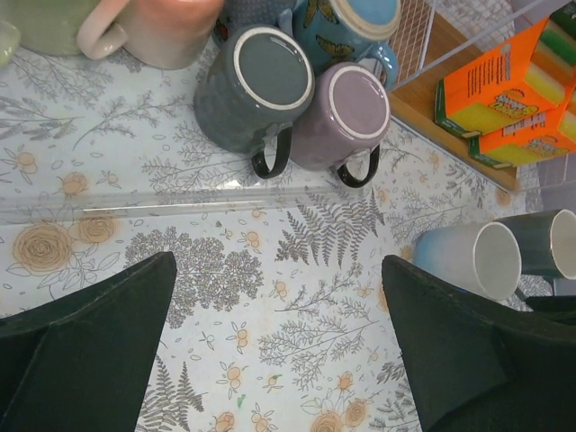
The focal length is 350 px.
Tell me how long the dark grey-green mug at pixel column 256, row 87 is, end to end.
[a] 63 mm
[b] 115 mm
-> [b]
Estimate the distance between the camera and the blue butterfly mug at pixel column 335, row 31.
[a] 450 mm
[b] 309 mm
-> [b]
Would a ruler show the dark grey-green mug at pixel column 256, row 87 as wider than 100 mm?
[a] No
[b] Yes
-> [a]
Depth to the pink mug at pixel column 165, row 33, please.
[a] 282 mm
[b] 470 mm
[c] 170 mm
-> [a]
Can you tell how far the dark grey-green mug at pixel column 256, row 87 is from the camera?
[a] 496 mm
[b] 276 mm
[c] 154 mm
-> [b]
